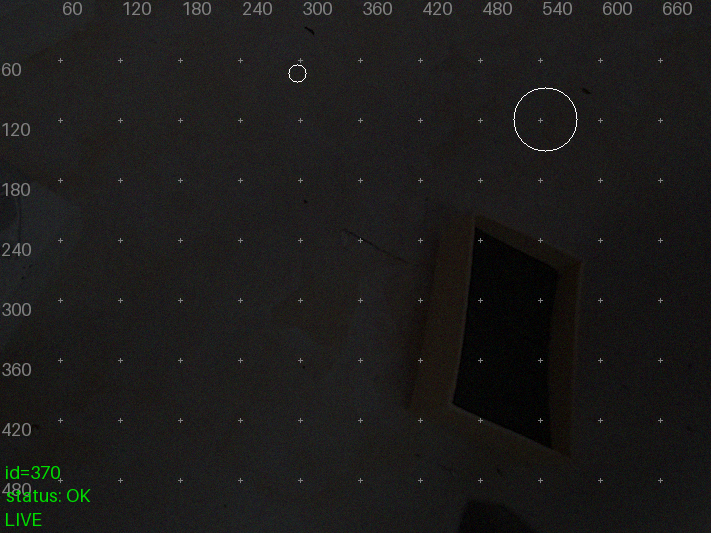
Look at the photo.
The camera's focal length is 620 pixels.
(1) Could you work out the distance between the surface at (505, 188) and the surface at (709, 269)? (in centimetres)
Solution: Best guess: 10.0 cm.
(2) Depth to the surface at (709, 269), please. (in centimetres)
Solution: Its depth is about 35.2 cm.
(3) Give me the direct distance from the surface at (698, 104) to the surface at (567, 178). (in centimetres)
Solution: It's about 10.6 cm.
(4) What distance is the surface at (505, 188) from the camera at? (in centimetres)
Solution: Roughly 32.1 cm from the viewpoint.
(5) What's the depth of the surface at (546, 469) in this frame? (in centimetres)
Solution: The surface at (546, 469) sits about 28.0 cm away.
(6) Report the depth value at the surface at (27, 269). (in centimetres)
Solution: Around 17.7 cm.
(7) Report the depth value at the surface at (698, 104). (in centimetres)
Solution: Approximately 39.5 cm.
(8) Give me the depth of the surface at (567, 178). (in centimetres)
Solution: Close to 33.8 cm.
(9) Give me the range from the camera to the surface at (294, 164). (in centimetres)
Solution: It's about 27.7 cm away.
